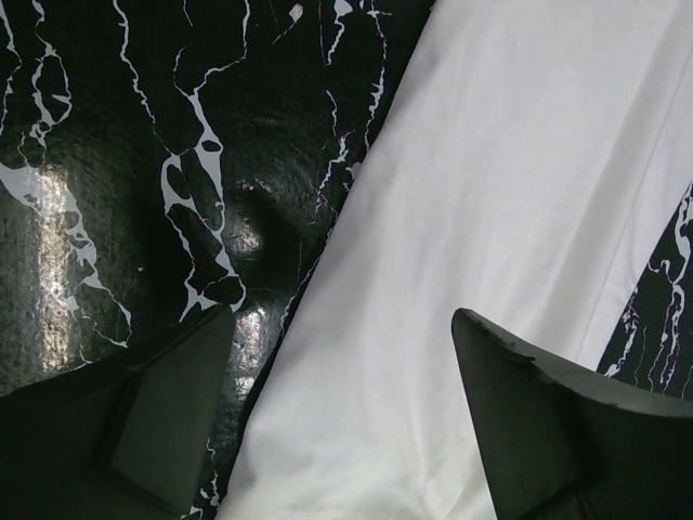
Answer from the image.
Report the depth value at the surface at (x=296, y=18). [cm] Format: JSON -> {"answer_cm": 17}
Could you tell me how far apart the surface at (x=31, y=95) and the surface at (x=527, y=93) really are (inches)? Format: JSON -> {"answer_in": 9}
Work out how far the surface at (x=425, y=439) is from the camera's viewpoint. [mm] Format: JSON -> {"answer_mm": 234}
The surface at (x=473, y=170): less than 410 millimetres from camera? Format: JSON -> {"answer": true}
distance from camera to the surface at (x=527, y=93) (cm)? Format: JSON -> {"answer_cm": 22}
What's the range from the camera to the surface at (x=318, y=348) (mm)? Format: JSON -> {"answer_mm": 199}
